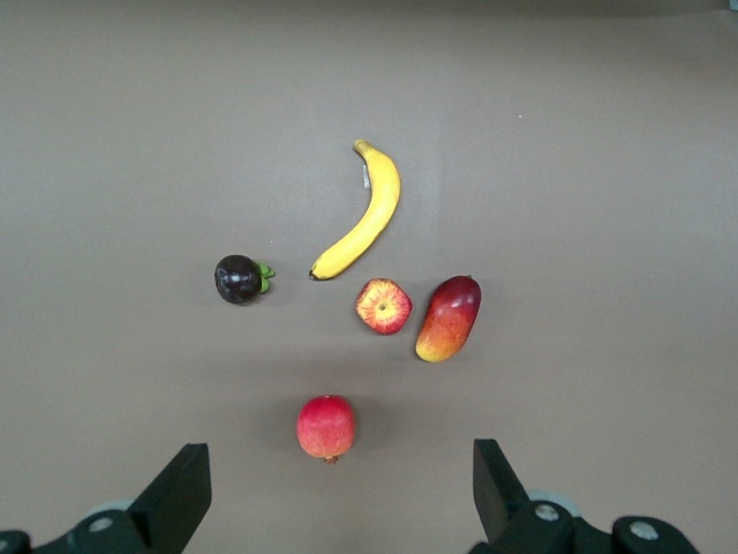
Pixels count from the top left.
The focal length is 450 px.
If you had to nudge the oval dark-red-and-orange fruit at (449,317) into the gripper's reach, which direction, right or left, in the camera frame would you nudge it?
left

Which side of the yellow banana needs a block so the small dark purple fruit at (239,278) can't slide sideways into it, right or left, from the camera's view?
left

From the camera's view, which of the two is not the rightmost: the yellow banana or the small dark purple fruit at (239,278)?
the small dark purple fruit

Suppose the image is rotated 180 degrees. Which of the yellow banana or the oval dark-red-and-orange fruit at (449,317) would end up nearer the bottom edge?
the yellow banana

